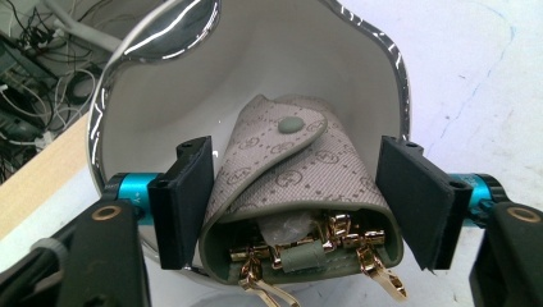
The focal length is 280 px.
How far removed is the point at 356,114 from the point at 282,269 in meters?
0.082

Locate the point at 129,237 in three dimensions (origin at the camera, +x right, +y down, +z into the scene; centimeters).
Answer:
(-2.9, 1.7, 5.8)

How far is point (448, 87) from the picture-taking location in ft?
0.672

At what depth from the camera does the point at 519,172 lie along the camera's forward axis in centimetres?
16.8

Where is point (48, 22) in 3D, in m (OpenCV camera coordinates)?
(-1.178, -0.693, 1.453)

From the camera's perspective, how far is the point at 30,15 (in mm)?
1503

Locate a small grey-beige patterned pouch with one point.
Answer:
(301, 159)

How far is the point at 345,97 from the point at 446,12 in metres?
0.183

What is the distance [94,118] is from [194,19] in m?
0.053

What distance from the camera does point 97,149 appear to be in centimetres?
10.3

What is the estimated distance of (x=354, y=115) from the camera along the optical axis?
0.132 metres

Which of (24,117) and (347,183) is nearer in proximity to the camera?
(347,183)

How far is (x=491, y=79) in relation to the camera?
0.660ft

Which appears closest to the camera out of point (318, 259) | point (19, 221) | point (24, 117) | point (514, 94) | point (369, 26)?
point (318, 259)

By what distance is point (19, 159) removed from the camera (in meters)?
1.117

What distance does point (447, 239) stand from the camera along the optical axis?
68mm

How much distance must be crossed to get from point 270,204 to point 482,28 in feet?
0.842

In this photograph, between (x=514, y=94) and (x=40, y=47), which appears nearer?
(x=514, y=94)
